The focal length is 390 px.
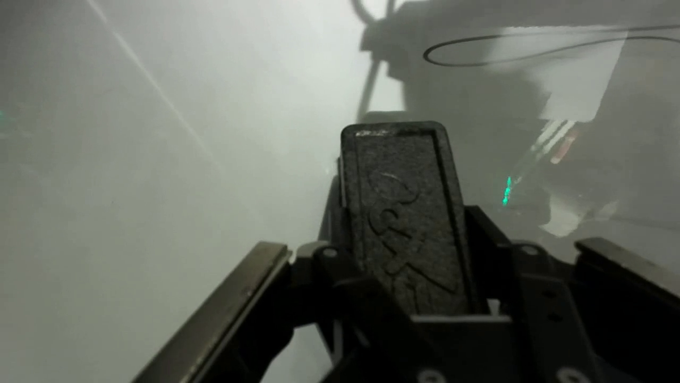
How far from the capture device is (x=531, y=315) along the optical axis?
0.290 feet

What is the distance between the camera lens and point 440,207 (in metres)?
0.16

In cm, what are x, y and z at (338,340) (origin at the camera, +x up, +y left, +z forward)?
(-4.1, 0.0, 10.7)

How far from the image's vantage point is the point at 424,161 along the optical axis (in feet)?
0.56

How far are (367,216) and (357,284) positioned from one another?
55mm

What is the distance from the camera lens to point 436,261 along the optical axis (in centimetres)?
14.4

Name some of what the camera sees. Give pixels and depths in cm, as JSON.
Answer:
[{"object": "dark grey rectangular block", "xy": [403, 186], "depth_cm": 16.2}]

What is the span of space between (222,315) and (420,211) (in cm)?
9.0

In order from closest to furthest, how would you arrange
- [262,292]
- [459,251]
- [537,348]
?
1. [537,348]
2. [262,292]
3. [459,251]

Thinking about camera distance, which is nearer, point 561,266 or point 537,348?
point 537,348

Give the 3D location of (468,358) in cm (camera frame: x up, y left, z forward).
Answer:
(-3.6, -2.8, 8.5)

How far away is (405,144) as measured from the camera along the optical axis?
0.17 meters

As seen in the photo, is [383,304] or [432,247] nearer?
[383,304]

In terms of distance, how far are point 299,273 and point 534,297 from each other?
66 mm

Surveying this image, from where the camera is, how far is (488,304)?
13.9cm

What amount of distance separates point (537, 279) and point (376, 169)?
8.0 centimetres

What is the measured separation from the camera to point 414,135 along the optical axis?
0.18m

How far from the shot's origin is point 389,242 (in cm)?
14.8
